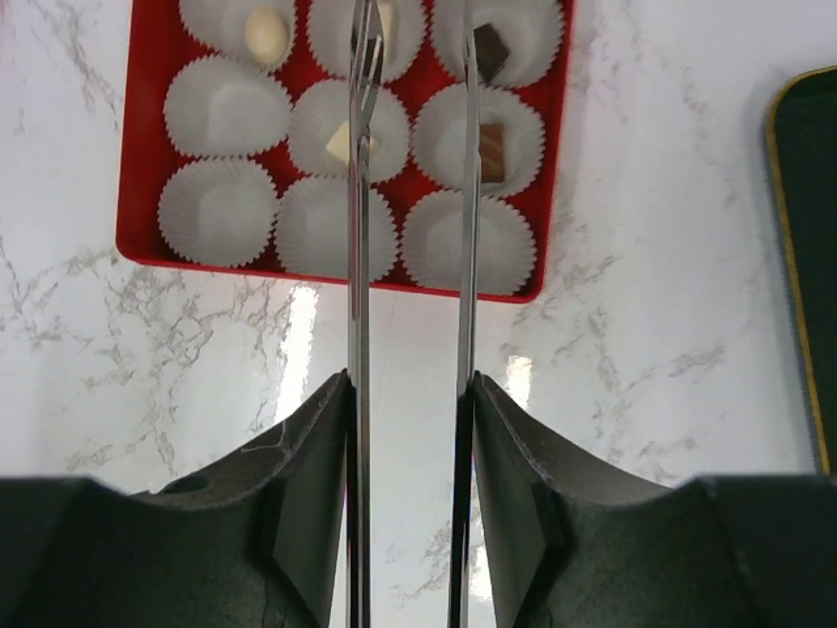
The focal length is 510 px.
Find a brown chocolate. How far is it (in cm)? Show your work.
Location: (492, 151)
Opposite edges: (492, 123), (492, 182)
Apparent span = 182 - 123 = 59 px
Actual span ≈ 3.7 cm
Depth = focal length · actual span / apparent span = 510 · 3.7 / 59 = 32.0 cm
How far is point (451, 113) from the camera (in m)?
0.318
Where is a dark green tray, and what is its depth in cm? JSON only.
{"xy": [801, 130], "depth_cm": 32.1}
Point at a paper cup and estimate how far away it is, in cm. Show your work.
Location: (219, 206)
Opposite edges: (218, 160), (218, 266)
Apparent span = 266 - 160 = 106 px
Actual span ≈ 6.7 cm
Depth = focal length · actual span / apparent span = 510 · 6.7 / 106 = 32.2 cm
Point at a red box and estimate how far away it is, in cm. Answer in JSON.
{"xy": [164, 49], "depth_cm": 31.1}
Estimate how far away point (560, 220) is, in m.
0.336
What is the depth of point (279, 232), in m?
0.317
